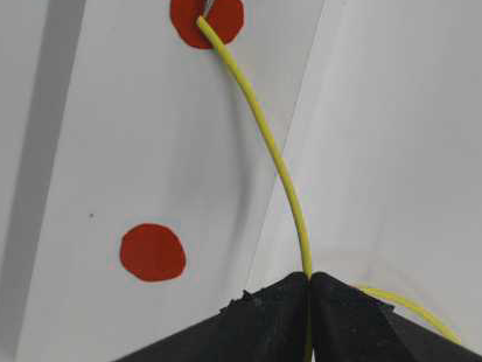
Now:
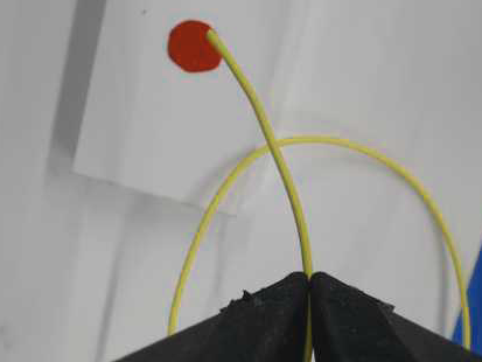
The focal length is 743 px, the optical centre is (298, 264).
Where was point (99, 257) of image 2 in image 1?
out of view
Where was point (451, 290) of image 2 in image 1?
out of view
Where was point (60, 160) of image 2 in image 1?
[1, 358]
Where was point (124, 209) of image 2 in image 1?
out of view
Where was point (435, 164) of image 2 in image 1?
hidden
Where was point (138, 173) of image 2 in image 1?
out of view
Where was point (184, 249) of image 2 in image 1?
out of view
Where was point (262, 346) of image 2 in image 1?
on the gripper
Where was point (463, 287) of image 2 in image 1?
out of view
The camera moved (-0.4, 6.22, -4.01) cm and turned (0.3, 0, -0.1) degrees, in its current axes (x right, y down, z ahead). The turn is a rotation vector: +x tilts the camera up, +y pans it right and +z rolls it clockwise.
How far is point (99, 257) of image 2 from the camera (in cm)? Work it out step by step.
Same point in image 1: out of view, so can't triangulate
Depth ≈ 25.8 cm
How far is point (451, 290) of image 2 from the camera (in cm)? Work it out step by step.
Same point in image 1: out of view, so can't triangulate
Depth ≈ 27.3 cm
